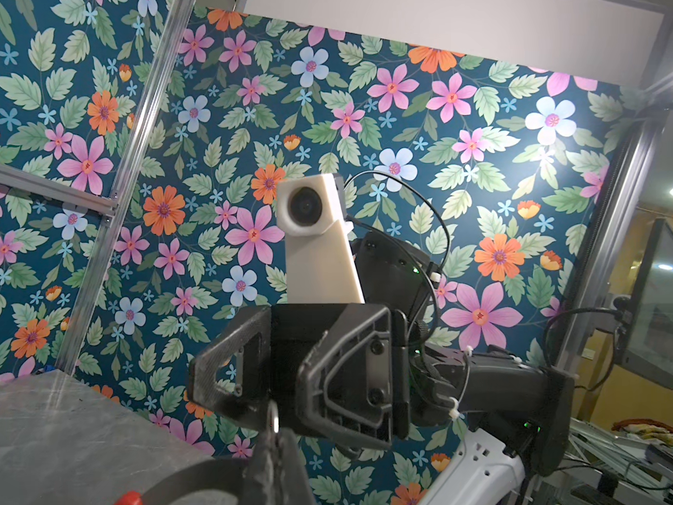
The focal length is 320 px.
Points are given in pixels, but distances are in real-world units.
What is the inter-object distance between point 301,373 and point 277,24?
0.867m

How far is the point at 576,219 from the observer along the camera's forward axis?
0.716 meters

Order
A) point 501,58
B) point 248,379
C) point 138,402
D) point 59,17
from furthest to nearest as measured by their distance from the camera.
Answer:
1. point 501,58
2. point 138,402
3. point 59,17
4. point 248,379

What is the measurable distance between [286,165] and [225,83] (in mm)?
255

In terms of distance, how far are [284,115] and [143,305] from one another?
55.1 cm

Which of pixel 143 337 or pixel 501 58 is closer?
pixel 143 337

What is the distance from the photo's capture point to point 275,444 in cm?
8.3

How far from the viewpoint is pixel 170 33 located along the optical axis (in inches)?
30.23

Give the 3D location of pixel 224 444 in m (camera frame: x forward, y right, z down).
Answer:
(0.700, -0.261, 0.416)

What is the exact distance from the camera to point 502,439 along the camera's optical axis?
419mm

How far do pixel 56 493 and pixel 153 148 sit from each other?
27.35 inches

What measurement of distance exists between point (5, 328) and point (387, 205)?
32.80 inches

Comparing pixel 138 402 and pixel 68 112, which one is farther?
pixel 138 402

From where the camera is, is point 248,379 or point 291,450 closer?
point 291,450

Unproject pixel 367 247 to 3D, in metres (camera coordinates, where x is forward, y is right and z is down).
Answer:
(0.278, 0.022, -0.003)

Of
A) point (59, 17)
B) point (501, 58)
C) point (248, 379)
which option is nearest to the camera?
point (248, 379)

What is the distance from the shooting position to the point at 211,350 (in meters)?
0.129

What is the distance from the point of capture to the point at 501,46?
82.7 cm

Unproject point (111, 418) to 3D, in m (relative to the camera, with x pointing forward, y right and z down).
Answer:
(0.598, -0.475, 0.328)

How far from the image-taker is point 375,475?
68.8 cm

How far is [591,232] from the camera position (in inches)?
27.81

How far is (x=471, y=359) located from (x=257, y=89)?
27.67 inches

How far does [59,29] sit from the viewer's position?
0.510 m
